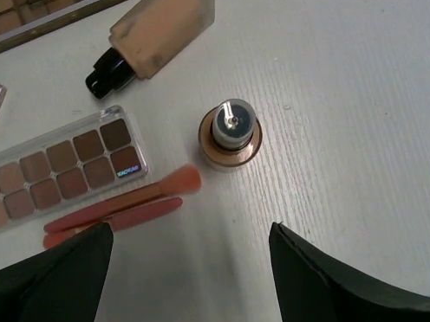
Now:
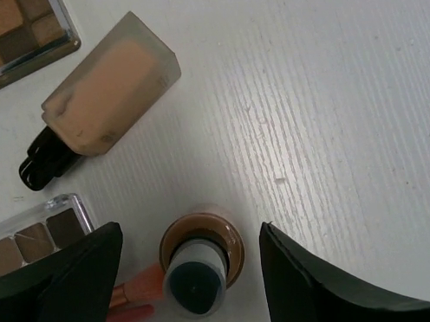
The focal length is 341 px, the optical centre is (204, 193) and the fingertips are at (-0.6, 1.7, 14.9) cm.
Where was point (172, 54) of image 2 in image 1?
out of view
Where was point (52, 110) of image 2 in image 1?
[118, 33]
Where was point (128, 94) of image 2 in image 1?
[177, 25]
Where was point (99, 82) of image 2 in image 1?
[155, 14]
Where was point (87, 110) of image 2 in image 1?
[145, 34]
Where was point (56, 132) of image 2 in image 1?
[119, 51]
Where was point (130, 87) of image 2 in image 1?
[179, 19]
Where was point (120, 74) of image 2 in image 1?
[172, 9]
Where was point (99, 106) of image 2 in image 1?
[154, 32]
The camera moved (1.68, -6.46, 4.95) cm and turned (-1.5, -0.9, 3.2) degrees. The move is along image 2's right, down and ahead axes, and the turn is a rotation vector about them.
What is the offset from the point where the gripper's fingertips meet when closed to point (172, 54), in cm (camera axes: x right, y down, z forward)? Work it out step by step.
Same point in image 1: out of view, so can't triangulate
Estimated depth ≈ 16.4 cm
Right of the camera = (x − centre x) × depth / focal length = (172 − 204) × 16.4 / 341 = -1.5 cm
Down from the camera = (y − centre y) × depth / focal length = (54 − 193) × 16.4 / 341 = -6.7 cm
From the fingertips = (right, down, depth) − fingertips = (-1.5, -6.7, 16.4) − (-0.6, 1.7, 14.9) = (-0.9, -8.4, 1.5) cm
Between the fingers? no
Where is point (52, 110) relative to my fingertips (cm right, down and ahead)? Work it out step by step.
Same point in image 1: (118, 33)
Lens distortion: small
With the camera's turn undone = (118, 33) rotated by (1.5, 0.9, -3.2) degrees = (114, 28)
Parallax in y = 28 − 110 = -82 px
Pixels from centre = 28 − 193 = -165 px
Depth = (focal length × move down − pixels from centre × move ahead) / parallax = (341 × (-6.46) − (-165) × 4.95) / (-82) = (-2202.86 − (-816.75)) / (-82) = -1386.11 / (-82) = 16.9 cm
Right of the camera = (x − centre x) × depth / focal length = (52 − 204) × 16.9 / 341 = -7.5 cm
Down from the camera = (y − centre y) × depth / focal length = (110 − 193) × 16.9 / 341 = -4.1 cm
From the fingertips = (right, down, depth) − fingertips = (-7.5, -4.1, 16.9) − (-0.6, 1.7, 14.9) = (-6.9, -5.8, 2.0) cm
Between the fingers? no
